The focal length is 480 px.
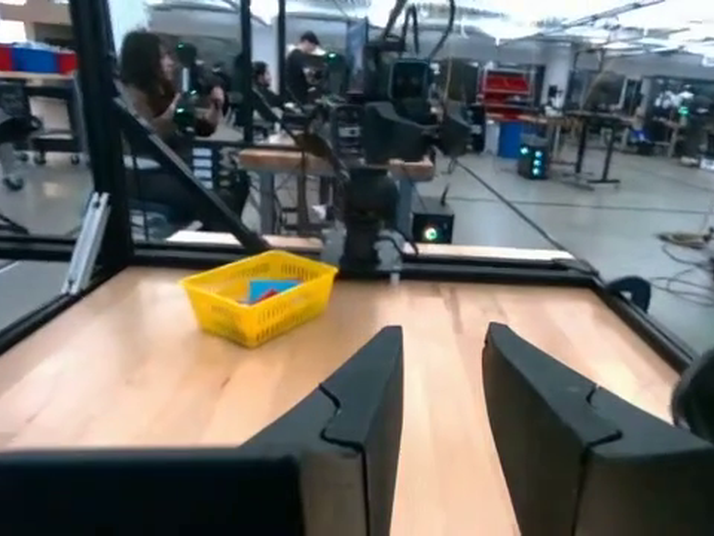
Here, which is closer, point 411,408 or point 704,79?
point 411,408

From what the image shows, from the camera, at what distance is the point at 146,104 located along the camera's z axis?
217.6cm

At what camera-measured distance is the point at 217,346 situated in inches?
21.23

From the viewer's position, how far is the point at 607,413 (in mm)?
63

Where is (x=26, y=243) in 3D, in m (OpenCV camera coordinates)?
(-0.494, -0.037, 0.771)

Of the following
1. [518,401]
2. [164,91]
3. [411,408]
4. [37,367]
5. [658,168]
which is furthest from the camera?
[658,168]

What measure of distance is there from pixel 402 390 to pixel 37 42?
6.11m

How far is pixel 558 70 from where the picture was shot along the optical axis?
5.29m

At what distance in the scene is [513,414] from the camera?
82 mm

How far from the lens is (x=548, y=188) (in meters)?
5.50

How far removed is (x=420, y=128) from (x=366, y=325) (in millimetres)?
241

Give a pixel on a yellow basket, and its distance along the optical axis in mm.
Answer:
(234,319), 520 mm

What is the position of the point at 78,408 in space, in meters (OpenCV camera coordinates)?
(-0.236, 0.120, 0.435)

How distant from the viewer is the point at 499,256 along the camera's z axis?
0.84 m

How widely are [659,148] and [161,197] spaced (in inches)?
216.01

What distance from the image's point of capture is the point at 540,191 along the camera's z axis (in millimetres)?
5343

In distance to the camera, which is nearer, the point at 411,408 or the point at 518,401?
the point at 518,401

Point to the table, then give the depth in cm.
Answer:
[78, 390], 46.0 cm

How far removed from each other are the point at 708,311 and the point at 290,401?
3.07 m
